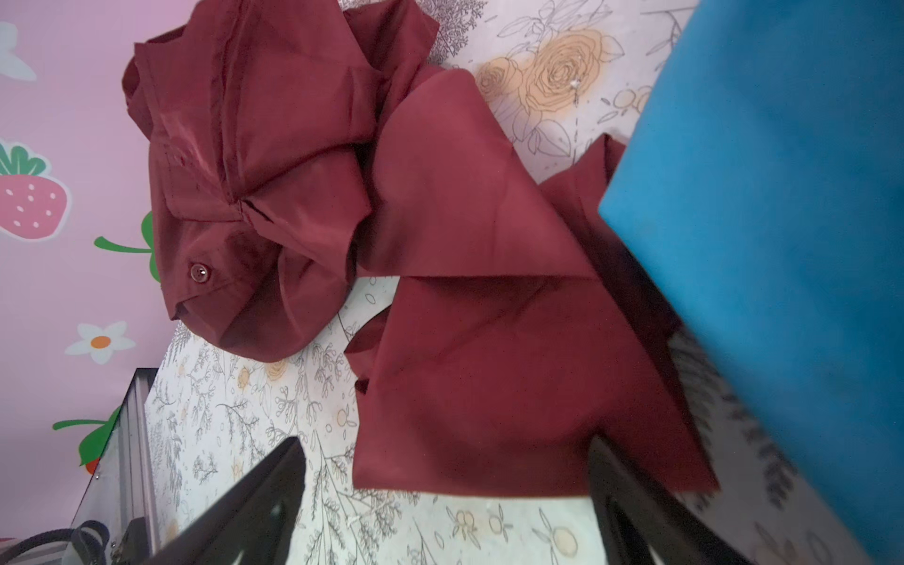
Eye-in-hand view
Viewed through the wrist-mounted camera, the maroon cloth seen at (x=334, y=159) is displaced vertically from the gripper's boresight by 2.6 in up.
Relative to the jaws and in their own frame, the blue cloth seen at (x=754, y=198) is 2.7 in right, 2.8 in up and 0.3 in forward.
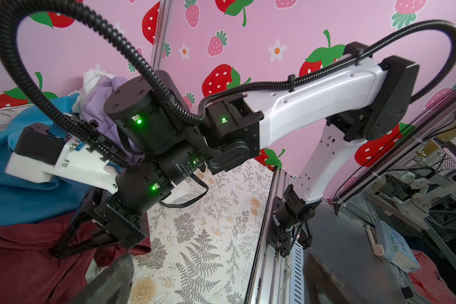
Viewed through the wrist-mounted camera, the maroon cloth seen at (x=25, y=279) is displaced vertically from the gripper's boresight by 5.7 in down.
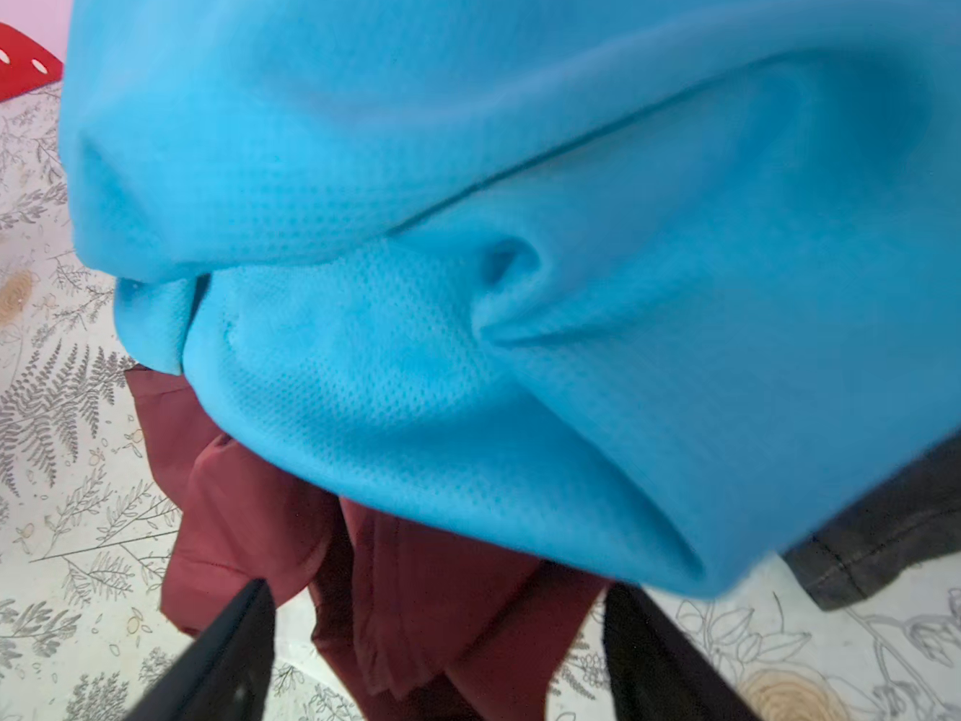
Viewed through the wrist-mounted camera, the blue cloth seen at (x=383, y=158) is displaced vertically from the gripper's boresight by 3.1 in up.
